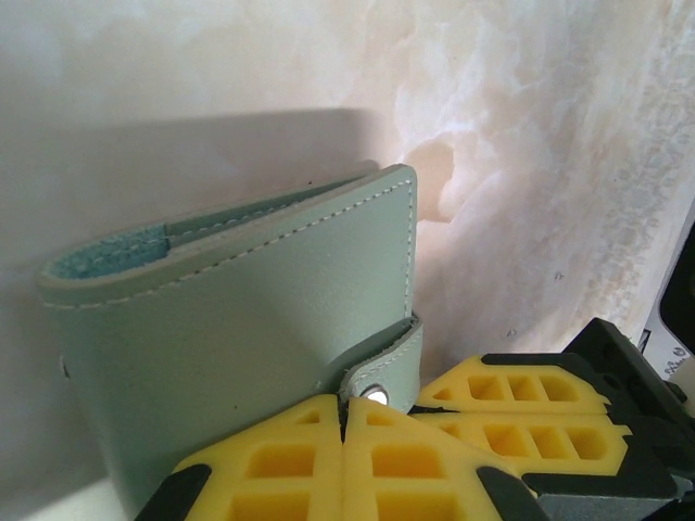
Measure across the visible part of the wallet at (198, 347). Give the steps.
True span ~ 7.0 cm
Opposite edges: (77, 390), (412, 273)
Span in pixels = sqrt((412 - 77)**2 + (390 - 273)**2) = 355 px
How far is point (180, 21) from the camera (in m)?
0.067
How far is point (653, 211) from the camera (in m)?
0.376
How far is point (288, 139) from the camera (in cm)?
8.8
